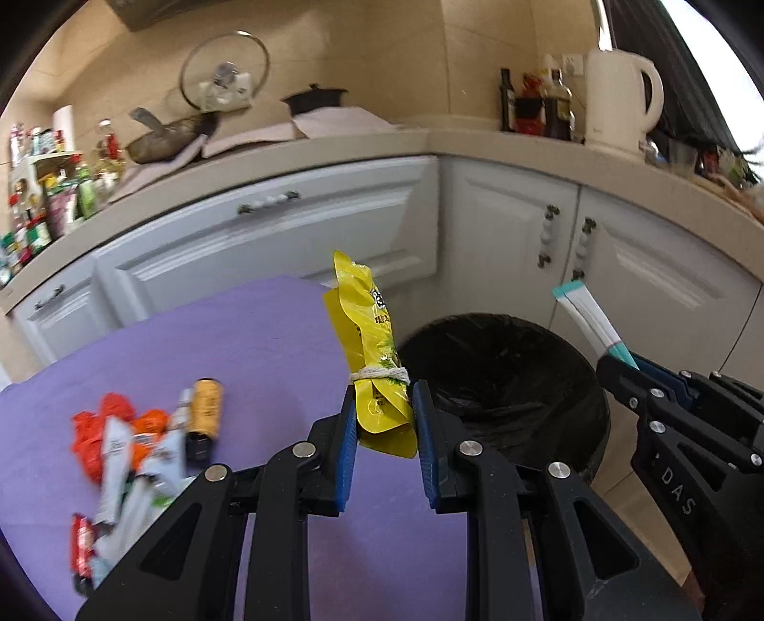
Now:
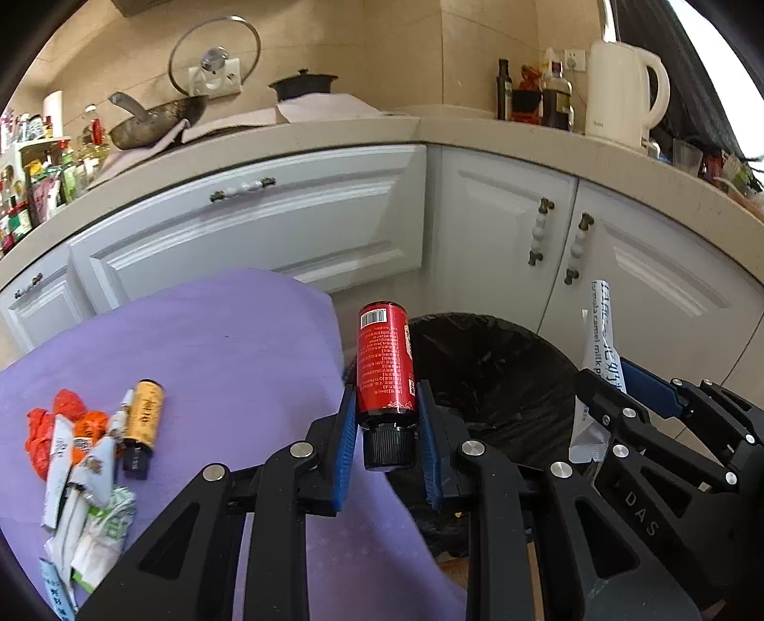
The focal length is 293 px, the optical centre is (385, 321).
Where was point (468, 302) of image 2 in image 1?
[482, 304]
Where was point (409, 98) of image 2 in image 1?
[417, 109]
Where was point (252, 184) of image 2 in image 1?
[278, 197]
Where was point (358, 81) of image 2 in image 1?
[365, 93]
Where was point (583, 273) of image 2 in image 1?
[588, 273]
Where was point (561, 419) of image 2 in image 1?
[573, 404]
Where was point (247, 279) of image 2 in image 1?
[285, 287]
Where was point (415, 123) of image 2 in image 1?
[426, 136]
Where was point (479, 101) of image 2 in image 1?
[483, 110]
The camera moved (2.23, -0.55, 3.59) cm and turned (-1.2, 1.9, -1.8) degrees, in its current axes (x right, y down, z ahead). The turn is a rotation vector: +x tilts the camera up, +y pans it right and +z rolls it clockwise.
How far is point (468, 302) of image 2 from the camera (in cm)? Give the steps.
Same point in image 1: (482, 304)
Lens distortion: small
Without the rotation = (482, 304) rotated by (1.2, -1.9, 1.8) degrees = (472, 301)
Shift in x = 472 - 468 = 4 px, too small to triangulate
Depth ≈ 66.3 cm
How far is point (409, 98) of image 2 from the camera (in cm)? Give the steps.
Same point in image 1: (417, 109)
Lens distortion: too large to triangulate
Depth ≈ 70.2 cm
